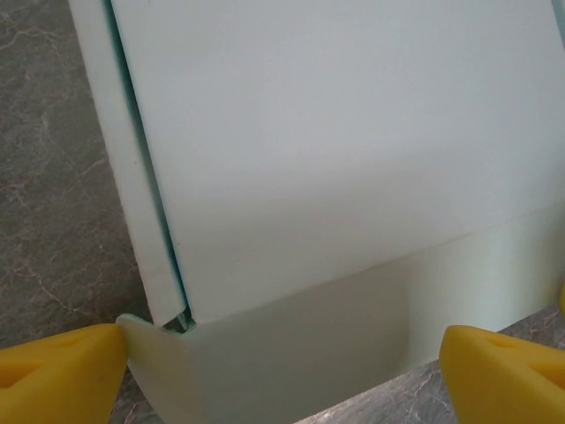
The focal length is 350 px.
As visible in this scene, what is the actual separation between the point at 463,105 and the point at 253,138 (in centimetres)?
6.6

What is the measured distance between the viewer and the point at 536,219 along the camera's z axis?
0.115 m

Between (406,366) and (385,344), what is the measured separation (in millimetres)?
11

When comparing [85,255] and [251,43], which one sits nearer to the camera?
[251,43]

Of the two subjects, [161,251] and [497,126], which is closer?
[161,251]

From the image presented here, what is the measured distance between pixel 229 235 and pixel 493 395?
6.7 centimetres

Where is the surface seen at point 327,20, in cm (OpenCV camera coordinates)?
(1.3, -5.1, 9.2)

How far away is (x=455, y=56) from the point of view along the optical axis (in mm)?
104

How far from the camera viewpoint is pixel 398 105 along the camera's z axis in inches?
3.85

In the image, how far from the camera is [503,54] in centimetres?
10.9

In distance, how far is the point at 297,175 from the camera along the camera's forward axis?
0.293 feet

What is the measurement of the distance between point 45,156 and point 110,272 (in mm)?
42

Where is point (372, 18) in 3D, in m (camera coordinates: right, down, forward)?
(0.026, -0.054, 0.095)

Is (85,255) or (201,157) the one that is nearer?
(201,157)

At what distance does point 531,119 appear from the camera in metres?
0.113

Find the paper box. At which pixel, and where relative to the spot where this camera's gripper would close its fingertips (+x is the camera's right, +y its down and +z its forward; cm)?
(352, 160), offset (1.9, -4.9, 0.0)

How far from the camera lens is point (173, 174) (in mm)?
81

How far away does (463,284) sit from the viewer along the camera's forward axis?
10.7cm
